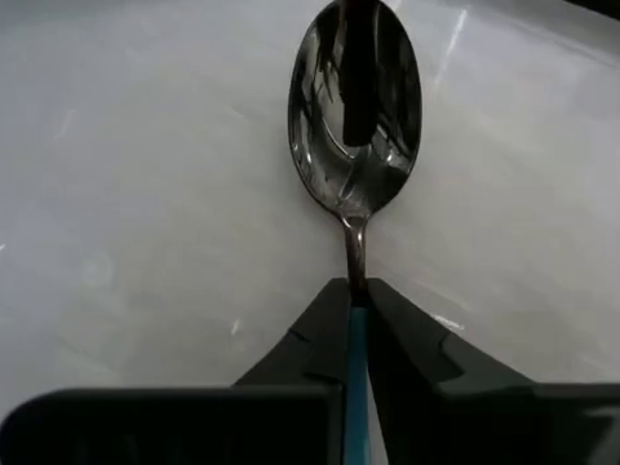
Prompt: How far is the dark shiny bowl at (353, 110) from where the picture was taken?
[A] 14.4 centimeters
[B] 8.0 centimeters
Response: B

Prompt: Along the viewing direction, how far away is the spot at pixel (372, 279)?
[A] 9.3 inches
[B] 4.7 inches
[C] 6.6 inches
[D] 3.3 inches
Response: D

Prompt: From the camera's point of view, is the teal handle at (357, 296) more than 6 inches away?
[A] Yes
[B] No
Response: B

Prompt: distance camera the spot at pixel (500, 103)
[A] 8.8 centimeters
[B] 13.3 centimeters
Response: A

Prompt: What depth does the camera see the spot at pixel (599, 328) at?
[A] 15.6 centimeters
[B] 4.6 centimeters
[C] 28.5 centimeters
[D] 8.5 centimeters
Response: D

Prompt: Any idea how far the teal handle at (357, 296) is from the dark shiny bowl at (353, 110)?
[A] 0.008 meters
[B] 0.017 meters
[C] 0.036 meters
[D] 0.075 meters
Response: C

